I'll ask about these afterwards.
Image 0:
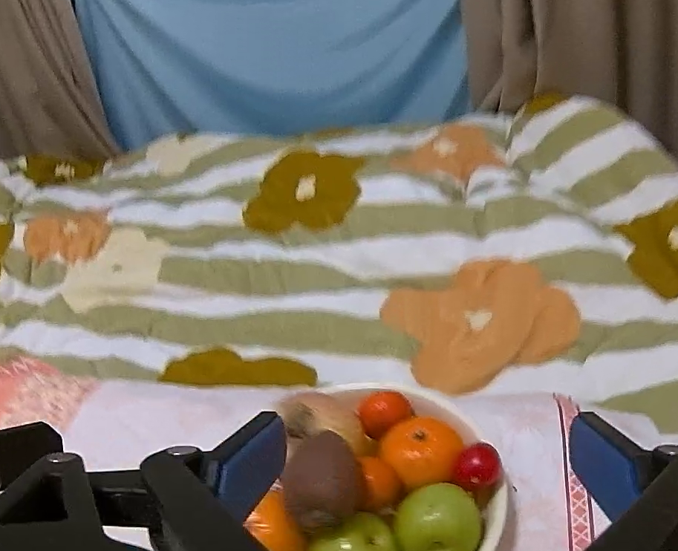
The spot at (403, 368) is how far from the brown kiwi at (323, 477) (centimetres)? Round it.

44 cm

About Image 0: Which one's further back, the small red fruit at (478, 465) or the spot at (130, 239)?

the spot at (130, 239)

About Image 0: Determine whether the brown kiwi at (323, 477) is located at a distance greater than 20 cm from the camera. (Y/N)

Y

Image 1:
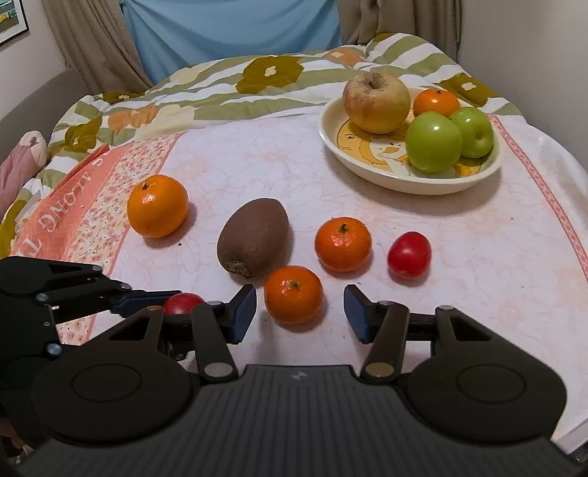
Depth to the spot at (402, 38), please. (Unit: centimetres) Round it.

84 cm

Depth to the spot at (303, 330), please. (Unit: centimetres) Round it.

17 cm

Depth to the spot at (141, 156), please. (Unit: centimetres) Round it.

36 cm

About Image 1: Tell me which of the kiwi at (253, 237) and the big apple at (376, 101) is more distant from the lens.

the big apple

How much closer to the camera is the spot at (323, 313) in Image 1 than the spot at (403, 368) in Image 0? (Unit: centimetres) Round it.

54 cm

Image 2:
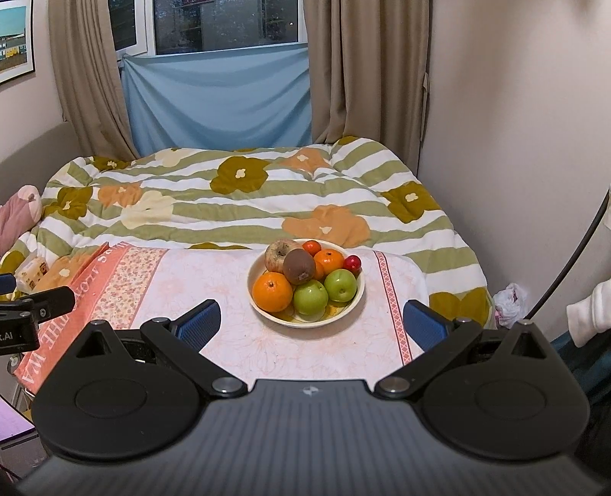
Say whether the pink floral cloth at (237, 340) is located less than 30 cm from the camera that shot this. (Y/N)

N

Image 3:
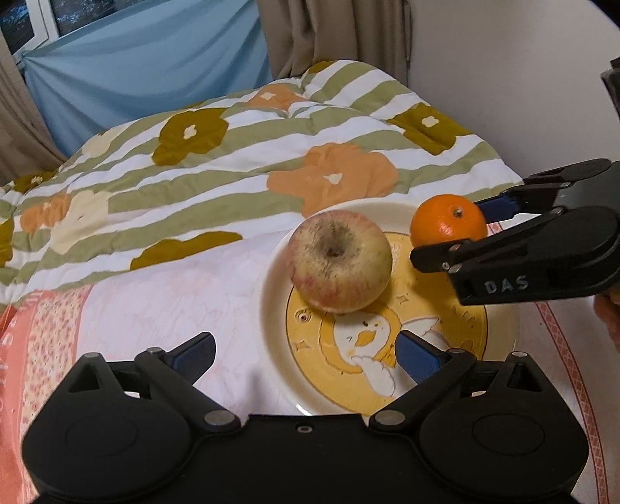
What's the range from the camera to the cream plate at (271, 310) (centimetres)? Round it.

21 cm

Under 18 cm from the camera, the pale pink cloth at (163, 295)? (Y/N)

N

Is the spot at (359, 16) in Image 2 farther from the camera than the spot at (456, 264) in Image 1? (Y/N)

Y

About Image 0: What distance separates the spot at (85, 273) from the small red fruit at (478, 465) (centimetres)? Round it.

97 cm

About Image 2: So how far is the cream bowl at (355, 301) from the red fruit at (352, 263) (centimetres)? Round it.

7 cm

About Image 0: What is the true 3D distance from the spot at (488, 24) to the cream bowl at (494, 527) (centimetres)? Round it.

116 cm

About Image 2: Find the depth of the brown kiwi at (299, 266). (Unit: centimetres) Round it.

41 cm

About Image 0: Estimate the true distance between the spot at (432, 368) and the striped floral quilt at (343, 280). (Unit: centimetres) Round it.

24 cm

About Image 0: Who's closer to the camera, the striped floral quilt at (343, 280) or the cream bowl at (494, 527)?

the cream bowl

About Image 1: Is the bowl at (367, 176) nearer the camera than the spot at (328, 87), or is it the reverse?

the bowl at (367, 176)

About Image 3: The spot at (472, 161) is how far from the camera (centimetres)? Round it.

55 cm

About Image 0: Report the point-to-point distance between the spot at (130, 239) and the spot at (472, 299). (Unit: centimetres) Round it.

72 cm

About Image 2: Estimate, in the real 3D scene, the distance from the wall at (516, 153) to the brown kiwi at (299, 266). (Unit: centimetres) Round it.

86 cm

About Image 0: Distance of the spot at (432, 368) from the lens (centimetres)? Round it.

71 cm

